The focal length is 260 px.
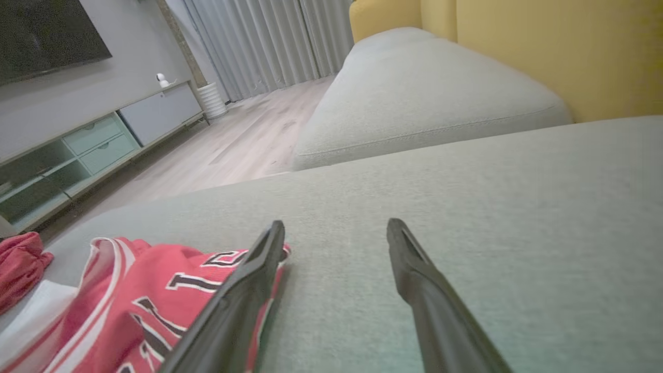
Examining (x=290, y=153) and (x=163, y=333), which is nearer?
(x=163, y=333)

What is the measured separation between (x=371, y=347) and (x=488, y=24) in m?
1.065

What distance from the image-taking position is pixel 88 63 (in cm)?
200.9

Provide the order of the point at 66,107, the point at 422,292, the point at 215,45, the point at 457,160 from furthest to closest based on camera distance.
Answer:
the point at 215,45
the point at 66,107
the point at 457,160
the point at 422,292

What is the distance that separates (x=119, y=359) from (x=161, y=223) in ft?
0.828

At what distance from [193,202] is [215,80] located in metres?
3.880

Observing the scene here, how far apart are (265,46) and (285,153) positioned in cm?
256.0

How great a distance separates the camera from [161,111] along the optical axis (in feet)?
7.369

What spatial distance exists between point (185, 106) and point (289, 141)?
158.2 cm

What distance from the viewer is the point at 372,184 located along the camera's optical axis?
285 mm

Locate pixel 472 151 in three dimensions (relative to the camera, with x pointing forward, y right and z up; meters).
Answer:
(0.293, 0.163, 0.065)

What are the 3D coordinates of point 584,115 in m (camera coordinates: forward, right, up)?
(0.430, 0.444, 0.162)

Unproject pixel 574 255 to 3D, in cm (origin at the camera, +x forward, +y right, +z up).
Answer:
(15.5, 15.2, -3.0)

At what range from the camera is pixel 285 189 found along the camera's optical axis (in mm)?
334

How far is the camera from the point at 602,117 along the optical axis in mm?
397

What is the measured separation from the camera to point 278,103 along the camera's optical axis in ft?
9.054

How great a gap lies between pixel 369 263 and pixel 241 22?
395.9 cm

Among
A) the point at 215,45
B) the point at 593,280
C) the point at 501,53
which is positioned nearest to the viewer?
the point at 593,280

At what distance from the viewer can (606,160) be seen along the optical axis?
0.717ft

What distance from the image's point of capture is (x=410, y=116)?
1.635 feet

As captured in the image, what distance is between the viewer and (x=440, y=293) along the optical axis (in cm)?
7.1

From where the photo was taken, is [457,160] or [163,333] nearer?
[163,333]

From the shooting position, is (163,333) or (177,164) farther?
(177,164)
